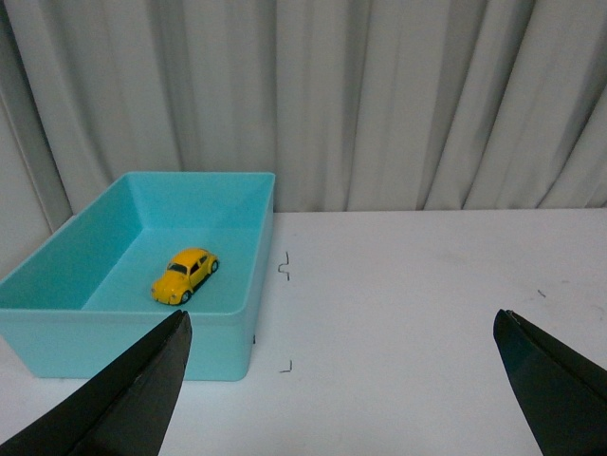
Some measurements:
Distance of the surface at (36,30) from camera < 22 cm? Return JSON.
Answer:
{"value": false}
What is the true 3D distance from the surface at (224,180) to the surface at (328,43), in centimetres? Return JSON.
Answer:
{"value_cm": 24.3}
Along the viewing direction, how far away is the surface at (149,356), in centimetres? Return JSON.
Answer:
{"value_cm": 7.9}
